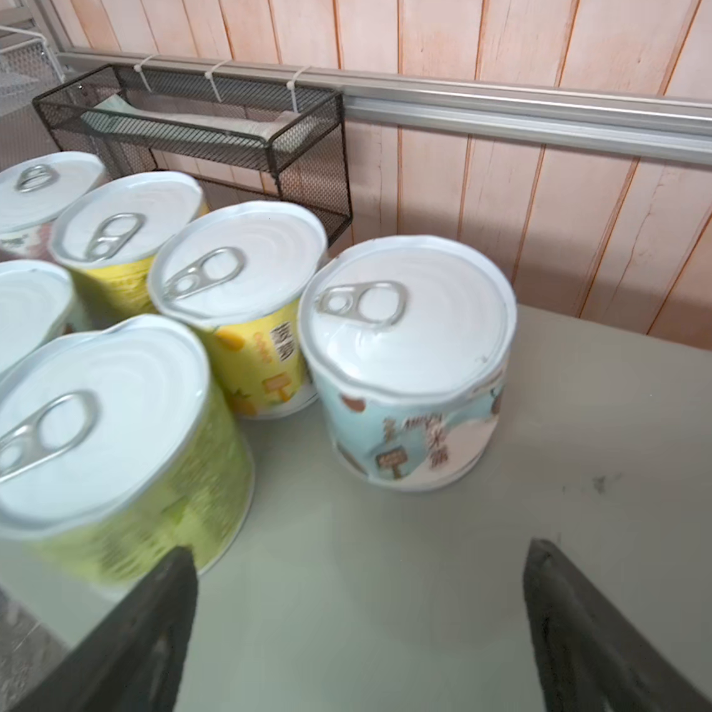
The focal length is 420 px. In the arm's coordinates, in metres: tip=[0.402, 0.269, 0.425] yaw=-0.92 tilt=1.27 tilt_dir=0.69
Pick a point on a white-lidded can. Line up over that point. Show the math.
White-lidded can: pixel (408, 315)
Where the gripper would land: (368, 634)
Error right in the picture ≈ 0.022 m
Error up in the picture ≈ 0.076 m
Picture right, in the arm's axes = (cos(yaw), sin(yaw)) = (cos(-0.92), sin(-0.92)) = (0.606, -0.796)
Picture up, in the arm's axes = (-sin(yaw), cos(yaw)) = (0.796, 0.606)
Move = error right × picture right + error up × picture up = 0.022 × (0.606, -0.796) + 0.076 × (0.796, 0.606) = (0.074, 0.029) m
Target = tip + move = (0.402, 0.269) + (0.074, 0.029) = (0.476, 0.298) m
Length of the move = √(0.074² + 0.029²) = 0.079 m
Lined up to begin with (within 0.02 m)? 0.079 ≥ 0.02, so no
